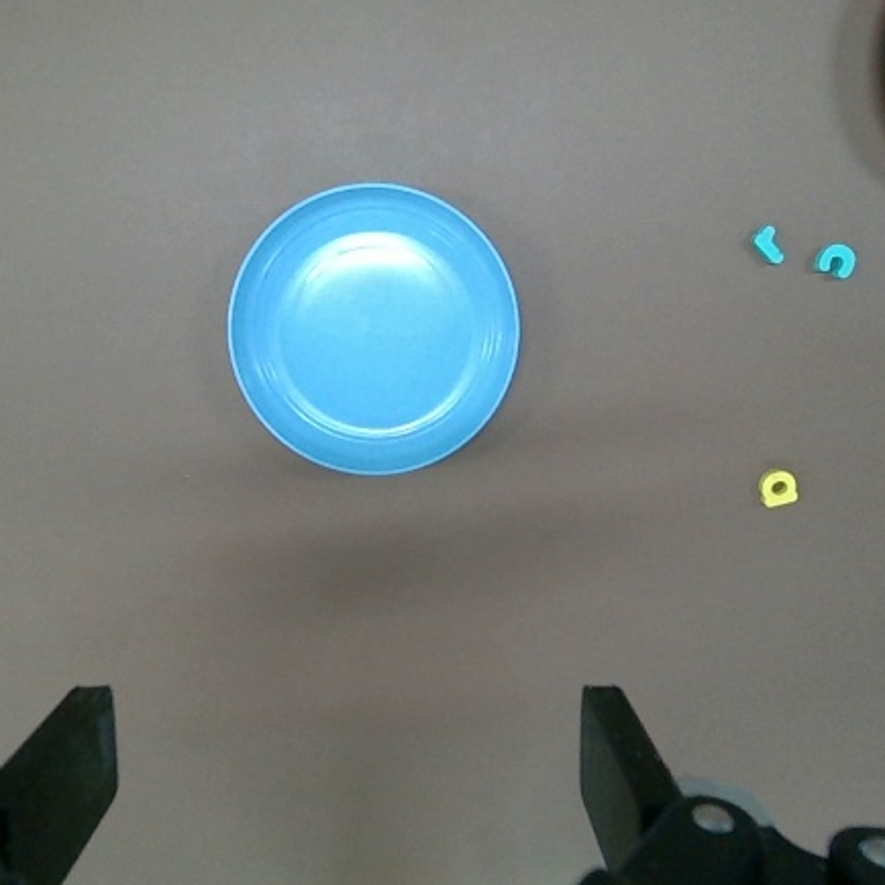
how far is the blue plate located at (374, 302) away from the gripper tips
In metres, please. Return JSON.
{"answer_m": 0.411}

